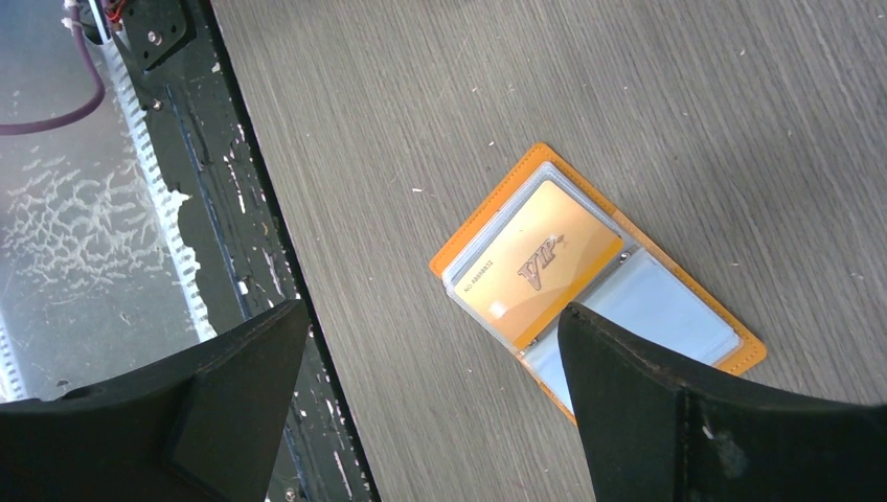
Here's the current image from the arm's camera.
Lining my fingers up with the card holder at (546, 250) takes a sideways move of 63 millimeters right.
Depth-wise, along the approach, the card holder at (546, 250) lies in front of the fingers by 80 millimeters.
